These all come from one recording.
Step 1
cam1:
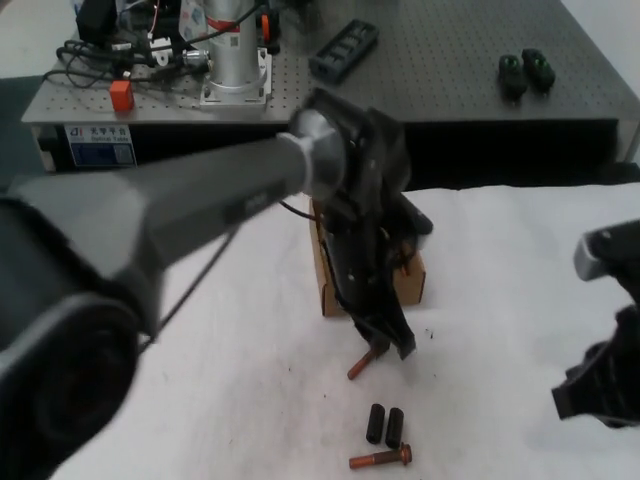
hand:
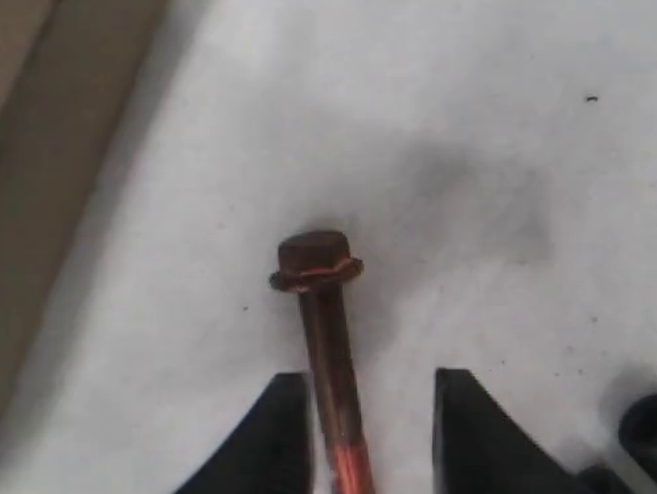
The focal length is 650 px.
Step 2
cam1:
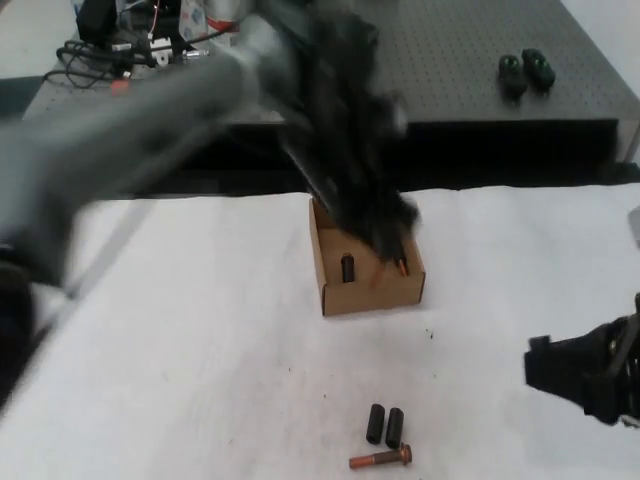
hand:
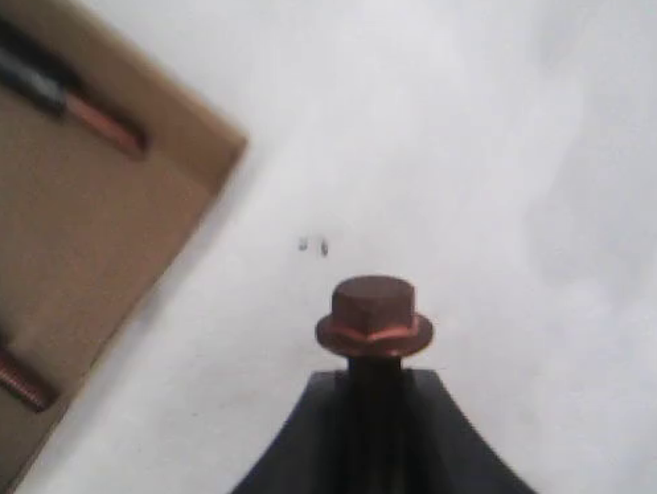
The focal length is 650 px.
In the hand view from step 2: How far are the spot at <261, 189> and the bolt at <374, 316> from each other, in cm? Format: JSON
{"value_cm": 14.2}
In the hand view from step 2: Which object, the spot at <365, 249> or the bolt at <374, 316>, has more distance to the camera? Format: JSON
{"value": "spot at <365, 249>"}
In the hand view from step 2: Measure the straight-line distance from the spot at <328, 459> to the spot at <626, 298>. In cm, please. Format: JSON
{"value_cm": 23.6}
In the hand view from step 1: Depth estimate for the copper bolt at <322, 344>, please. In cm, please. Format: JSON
{"value_cm": 14.4}
